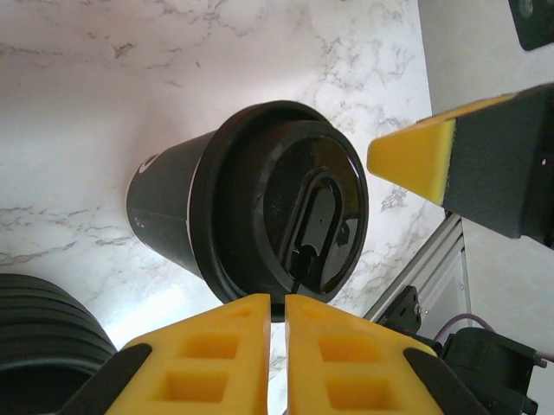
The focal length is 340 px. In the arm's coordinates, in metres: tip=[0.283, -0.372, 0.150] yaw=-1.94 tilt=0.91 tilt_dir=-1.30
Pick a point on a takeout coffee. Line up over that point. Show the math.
Takeout coffee: at (260, 208)
Where the gripper would land: (226, 293)
Error right in the picture ≈ 0.004 m
Error up in the picture ≈ 0.028 m
Picture right, in the arm's axes = (cos(yaw), sin(yaw)) = (cos(-1.94), sin(-1.94)) = (-0.361, -0.933)
Picture up, in the arm's axes = (-sin(yaw), cos(yaw)) = (0.933, -0.361)
Move = error right × picture right + error up × picture up = 0.004 × (-0.361, -0.933) + 0.028 × (0.933, -0.361) = (0.025, -0.014) m
Target = tip + move = (0.283, -0.372) + (0.025, -0.014) = (0.308, -0.386) m
Distance to move = √(0.025² + (-0.014)²) = 0.029 m
Already lined up (within 0.02 m)? 0.029 ≥ 0.02, so no
